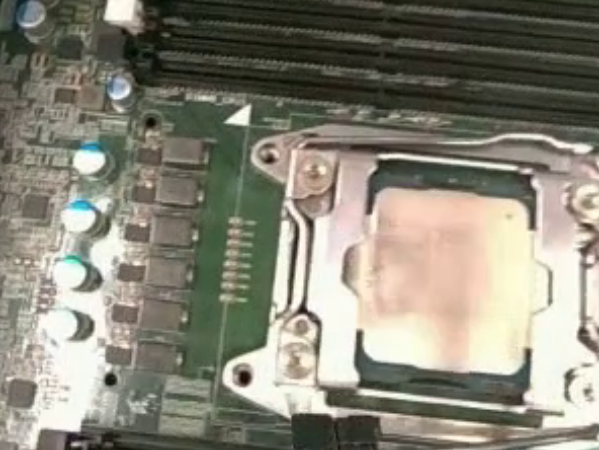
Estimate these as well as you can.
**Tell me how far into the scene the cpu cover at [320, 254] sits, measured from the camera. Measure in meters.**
0.200 meters.

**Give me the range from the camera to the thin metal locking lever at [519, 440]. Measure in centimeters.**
19.7 centimeters.

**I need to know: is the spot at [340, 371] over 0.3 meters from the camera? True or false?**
False.

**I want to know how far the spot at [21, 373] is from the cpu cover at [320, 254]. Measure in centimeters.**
7.9 centimeters.

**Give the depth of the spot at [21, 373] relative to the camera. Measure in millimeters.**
200 millimeters.

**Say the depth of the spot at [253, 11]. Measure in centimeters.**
21.2 centimeters.

